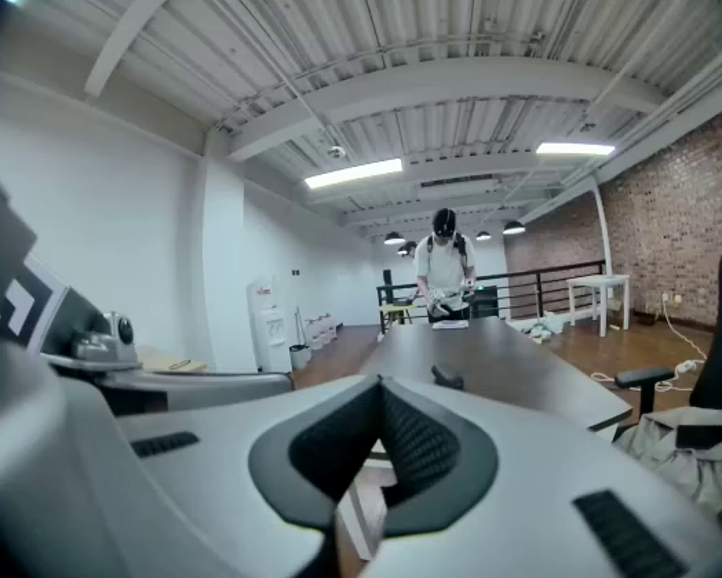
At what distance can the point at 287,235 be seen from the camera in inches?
132.80

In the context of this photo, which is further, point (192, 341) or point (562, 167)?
point (562, 167)

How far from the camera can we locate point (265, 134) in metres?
1.703

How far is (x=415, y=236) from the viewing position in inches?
220.33

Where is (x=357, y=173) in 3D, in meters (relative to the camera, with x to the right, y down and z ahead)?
(-0.059, -1.363, 2.234)

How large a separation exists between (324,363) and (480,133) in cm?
406.4

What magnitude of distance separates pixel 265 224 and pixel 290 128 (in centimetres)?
156.4

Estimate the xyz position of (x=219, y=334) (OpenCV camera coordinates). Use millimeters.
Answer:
(-1436, 481, 1922)

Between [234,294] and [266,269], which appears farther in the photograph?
[266,269]

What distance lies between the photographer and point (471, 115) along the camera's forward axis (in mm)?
1831

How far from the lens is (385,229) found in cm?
564.9

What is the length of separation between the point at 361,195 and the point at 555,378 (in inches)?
180.58

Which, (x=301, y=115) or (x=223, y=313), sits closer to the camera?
(x=301, y=115)

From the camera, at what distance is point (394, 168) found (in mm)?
2171

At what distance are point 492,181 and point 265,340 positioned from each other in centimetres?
453.3

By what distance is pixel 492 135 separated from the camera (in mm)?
2198

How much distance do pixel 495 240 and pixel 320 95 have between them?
227.96 inches

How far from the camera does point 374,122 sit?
6.724ft

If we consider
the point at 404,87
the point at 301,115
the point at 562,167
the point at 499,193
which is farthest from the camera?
the point at 499,193

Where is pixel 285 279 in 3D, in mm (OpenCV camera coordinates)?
(-1227, -146, 3325)

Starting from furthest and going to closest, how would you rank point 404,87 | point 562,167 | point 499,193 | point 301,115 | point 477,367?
1. point 499,193
2. point 562,167
3. point 301,115
4. point 404,87
5. point 477,367

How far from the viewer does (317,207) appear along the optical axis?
4251mm

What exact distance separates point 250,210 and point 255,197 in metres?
0.230
